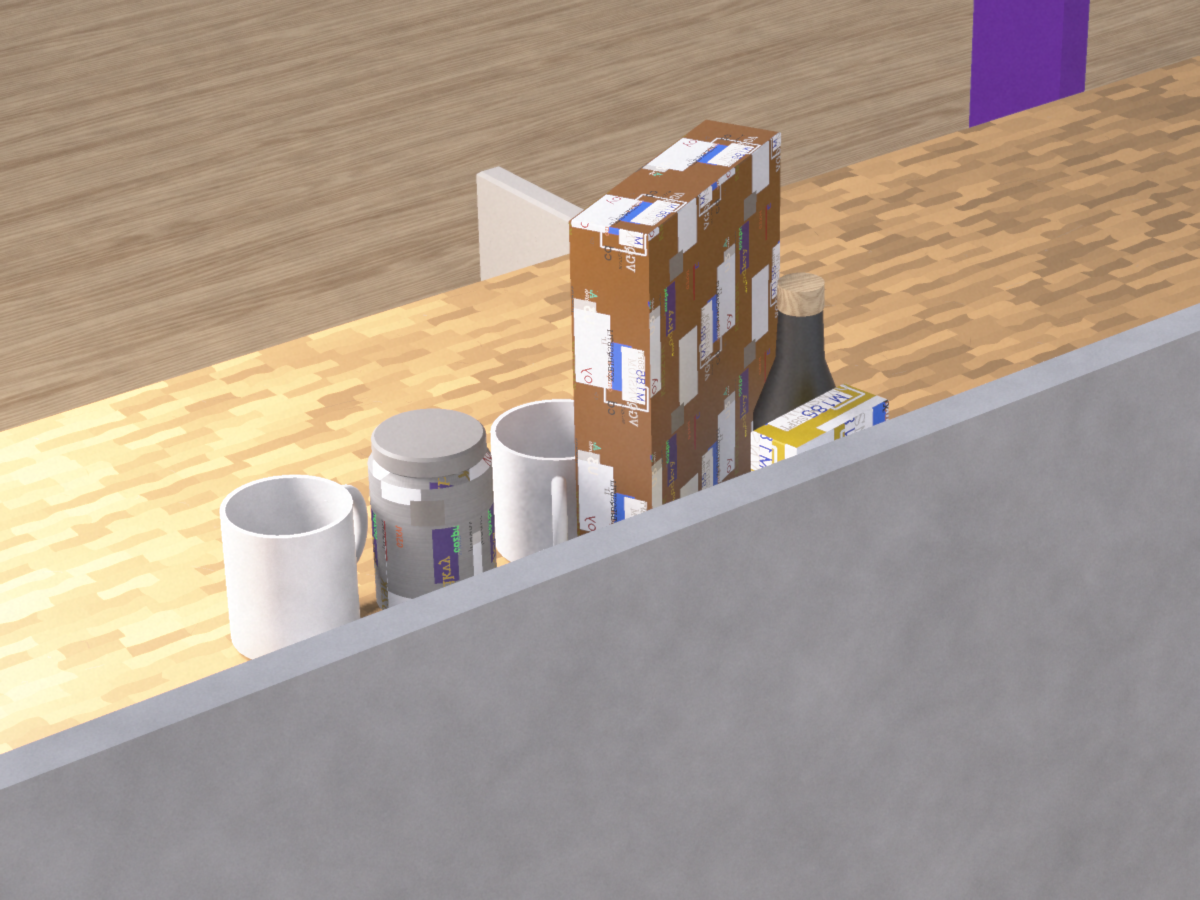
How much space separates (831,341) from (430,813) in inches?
49.92

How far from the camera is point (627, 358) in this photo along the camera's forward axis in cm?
190.9

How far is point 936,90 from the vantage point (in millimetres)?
4649

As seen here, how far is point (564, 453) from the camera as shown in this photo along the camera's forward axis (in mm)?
2095

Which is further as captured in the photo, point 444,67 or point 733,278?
point 444,67

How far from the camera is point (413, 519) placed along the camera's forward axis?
1931 mm

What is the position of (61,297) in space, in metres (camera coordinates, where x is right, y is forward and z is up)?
(-0.725, 4.021, 0.205)

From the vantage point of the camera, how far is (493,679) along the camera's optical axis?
1.130 m

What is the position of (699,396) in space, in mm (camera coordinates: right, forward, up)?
(66, 1981, 36)

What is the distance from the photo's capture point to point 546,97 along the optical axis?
465.6 cm

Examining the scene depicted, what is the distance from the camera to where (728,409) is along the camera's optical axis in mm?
2029

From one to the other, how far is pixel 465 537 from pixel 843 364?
48.5cm

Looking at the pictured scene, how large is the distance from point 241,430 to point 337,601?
1.136ft

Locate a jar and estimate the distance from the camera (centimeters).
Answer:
(430, 503), 192.4 centimeters

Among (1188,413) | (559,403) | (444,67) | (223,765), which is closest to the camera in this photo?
(223,765)

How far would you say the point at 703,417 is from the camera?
1994mm

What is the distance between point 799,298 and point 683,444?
147mm
